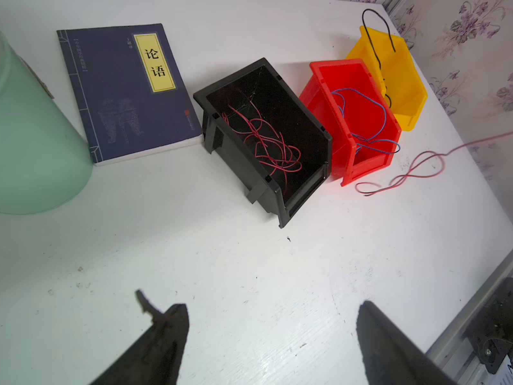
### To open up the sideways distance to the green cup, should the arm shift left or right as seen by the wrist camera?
right

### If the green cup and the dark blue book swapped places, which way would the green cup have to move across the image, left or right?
right

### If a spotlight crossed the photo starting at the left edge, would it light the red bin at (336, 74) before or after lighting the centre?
after

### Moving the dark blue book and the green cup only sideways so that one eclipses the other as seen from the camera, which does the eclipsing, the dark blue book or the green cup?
the green cup

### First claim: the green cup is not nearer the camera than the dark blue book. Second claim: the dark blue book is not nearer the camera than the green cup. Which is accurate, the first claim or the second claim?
the second claim

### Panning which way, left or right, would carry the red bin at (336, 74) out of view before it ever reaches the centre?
left

